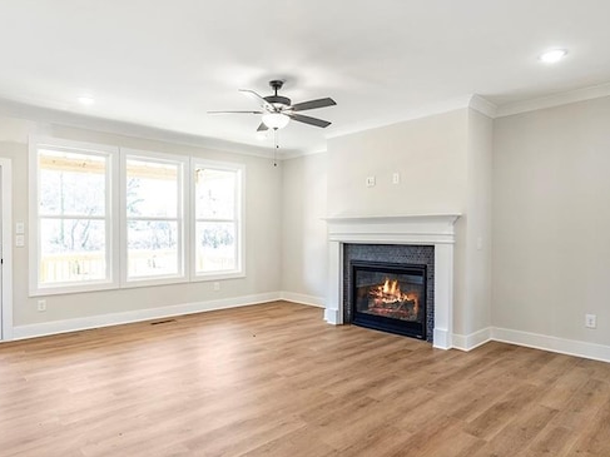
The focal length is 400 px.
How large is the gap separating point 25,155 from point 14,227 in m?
0.84

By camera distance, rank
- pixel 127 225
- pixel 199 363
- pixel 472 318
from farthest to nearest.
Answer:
pixel 127 225
pixel 472 318
pixel 199 363

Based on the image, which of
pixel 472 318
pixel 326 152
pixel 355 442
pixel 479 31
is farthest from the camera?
pixel 326 152

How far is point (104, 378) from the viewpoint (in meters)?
3.31

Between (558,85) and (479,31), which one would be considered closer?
(479,31)

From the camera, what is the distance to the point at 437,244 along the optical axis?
454 centimetres

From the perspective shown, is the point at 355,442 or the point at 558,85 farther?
the point at 558,85

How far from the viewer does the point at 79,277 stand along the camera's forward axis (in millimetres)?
5038

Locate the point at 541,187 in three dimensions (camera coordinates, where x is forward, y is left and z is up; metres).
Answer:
(4.42, -2.52, 0.44)

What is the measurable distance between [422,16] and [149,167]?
14.1 ft

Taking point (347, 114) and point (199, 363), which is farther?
point (347, 114)

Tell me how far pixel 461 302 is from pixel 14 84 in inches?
198

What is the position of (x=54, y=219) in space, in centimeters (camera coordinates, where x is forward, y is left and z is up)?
(484, 311, 11)

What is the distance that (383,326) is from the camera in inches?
200

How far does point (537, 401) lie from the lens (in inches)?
120

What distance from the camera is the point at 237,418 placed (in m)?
2.65

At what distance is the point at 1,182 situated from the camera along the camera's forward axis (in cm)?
436

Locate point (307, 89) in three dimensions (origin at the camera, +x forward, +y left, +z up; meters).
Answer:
(4.01, -0.02, 1.38)

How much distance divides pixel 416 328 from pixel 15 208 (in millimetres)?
4865

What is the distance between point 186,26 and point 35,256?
3458 mm

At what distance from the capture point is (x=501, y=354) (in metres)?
4.15

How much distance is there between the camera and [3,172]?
4373mm

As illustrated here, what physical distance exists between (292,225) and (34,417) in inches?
197
